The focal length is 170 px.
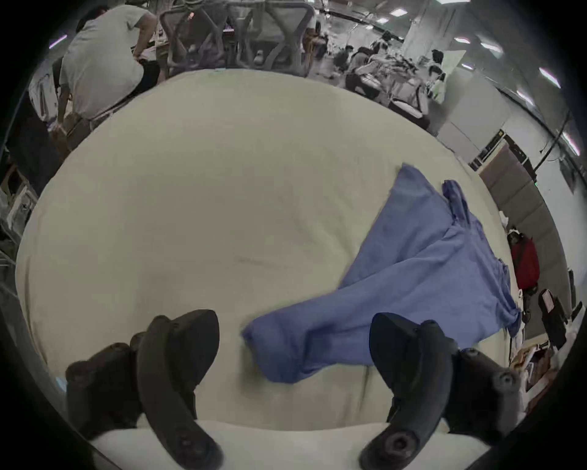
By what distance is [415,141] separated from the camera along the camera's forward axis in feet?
1.585

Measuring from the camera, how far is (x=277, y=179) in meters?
0.233

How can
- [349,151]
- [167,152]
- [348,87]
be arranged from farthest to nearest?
[348,87] → [349,151] → [167,152]

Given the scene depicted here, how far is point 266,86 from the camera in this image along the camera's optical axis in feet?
1.468

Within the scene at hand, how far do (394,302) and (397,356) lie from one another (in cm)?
12.1

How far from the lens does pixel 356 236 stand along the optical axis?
0.698 ft

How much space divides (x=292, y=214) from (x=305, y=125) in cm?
24.2

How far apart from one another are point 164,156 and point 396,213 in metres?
0.402

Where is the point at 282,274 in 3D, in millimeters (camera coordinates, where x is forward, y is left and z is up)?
(176, 12, -40)

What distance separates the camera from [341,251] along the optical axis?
0.200m

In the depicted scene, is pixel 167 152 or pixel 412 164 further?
pixel 412 164

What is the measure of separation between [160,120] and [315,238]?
0.464 m

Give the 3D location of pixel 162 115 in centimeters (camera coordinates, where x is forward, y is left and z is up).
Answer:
(29.3, 33.9, 31.0)

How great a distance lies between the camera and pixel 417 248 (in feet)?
0.755

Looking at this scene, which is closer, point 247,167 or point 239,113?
point 247,167

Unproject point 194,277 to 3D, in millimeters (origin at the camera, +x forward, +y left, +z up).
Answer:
(157, 101, -43)

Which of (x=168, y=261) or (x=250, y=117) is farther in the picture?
(x=250, y=117)

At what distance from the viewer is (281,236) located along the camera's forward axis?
0.637ft

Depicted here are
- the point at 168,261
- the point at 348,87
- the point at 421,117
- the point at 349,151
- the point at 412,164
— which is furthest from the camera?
the point at 348,87

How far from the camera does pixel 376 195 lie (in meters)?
0.259

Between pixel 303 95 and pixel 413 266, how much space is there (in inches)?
22.35

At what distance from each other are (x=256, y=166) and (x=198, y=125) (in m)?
0.192

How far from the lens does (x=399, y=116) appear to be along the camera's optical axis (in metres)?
0.624
